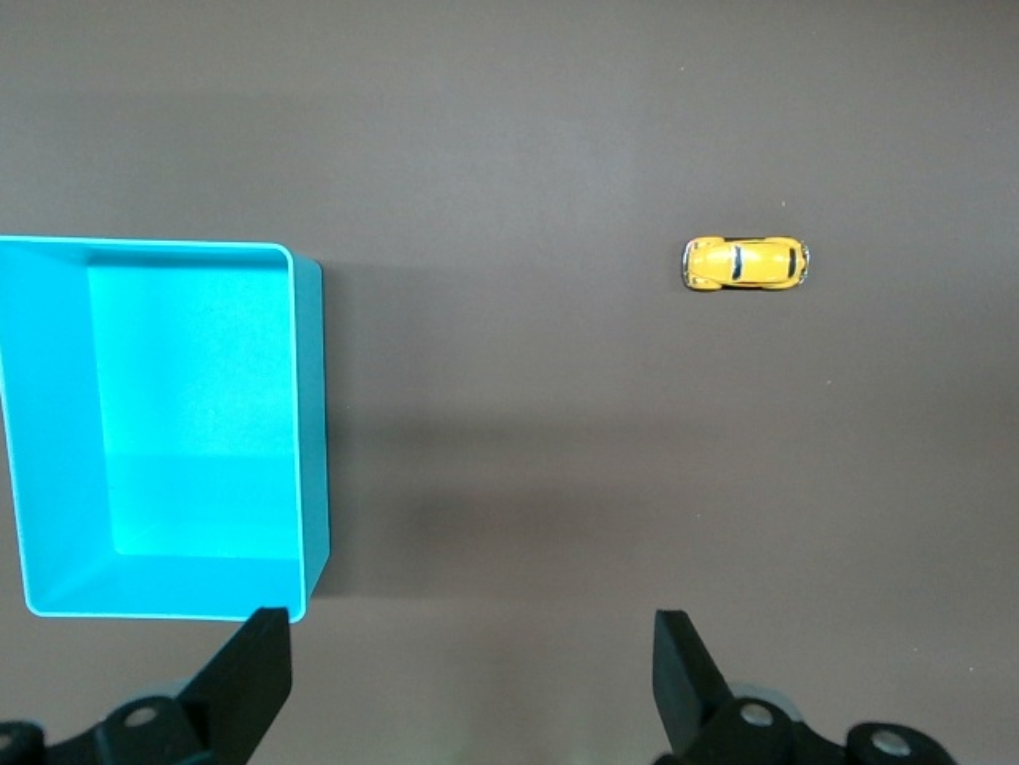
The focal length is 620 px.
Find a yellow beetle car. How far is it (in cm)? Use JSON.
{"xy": [717, 262], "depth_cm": 54.7}
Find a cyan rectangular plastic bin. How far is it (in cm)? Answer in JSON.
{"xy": [161, 362], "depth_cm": 57.8}
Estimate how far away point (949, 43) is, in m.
0.533
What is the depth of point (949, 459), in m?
0.600
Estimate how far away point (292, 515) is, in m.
0.603
